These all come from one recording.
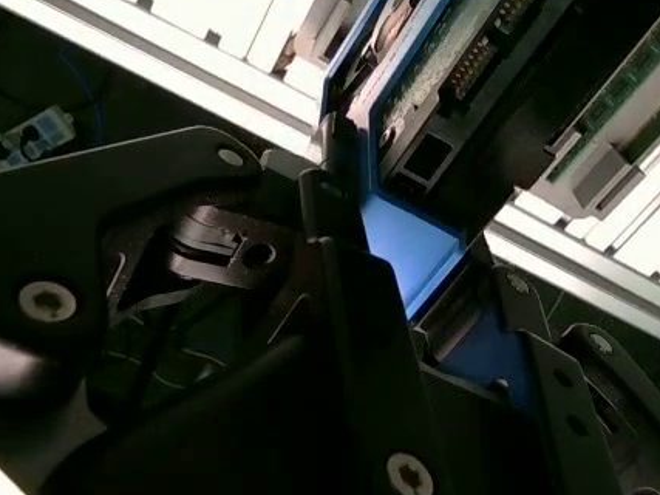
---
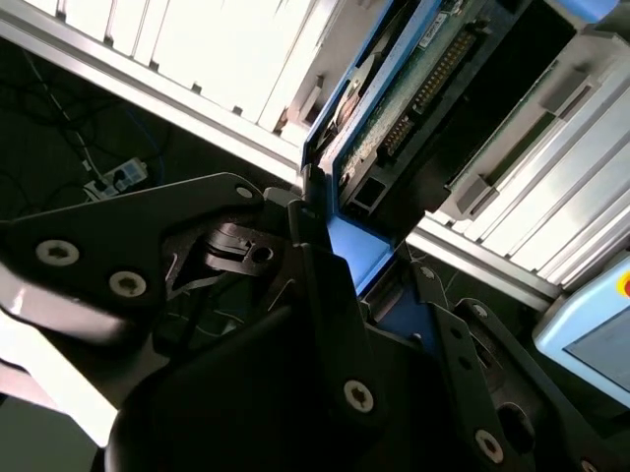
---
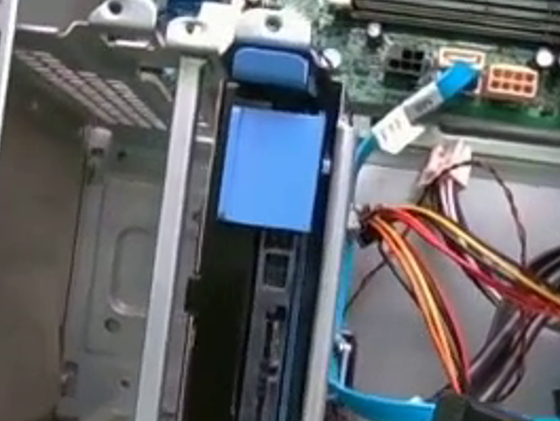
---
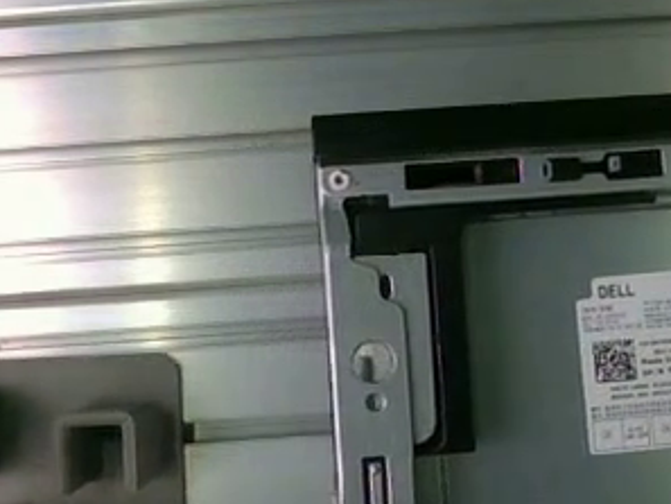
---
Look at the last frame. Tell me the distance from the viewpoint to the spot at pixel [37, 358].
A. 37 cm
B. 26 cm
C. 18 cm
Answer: A. 37 cm
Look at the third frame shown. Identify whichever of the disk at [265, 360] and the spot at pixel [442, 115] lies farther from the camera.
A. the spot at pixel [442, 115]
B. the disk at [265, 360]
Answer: A. the spot at pixel [442, 115]
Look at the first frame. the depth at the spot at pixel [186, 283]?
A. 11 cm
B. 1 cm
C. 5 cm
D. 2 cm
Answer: A. 11 cm
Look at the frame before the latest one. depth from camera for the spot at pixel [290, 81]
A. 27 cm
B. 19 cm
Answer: B. 19 cm
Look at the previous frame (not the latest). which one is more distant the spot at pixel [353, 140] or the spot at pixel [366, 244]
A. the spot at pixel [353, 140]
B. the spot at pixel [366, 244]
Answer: B. the spot at pixel [366, 244]
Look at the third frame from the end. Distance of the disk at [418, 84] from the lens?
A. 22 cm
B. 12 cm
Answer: B. 12 cm
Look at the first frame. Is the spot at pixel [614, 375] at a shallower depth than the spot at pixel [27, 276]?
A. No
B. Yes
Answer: A. No
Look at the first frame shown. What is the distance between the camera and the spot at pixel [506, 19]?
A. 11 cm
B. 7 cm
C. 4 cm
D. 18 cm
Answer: A. 11 cm
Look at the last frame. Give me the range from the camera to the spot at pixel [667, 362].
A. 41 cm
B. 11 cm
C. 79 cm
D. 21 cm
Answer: D. 21 cm
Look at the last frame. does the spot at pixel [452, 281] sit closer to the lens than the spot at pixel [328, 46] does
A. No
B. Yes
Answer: B. Yes
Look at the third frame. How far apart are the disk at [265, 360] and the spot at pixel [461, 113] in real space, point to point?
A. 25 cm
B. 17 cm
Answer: B. 17 cm
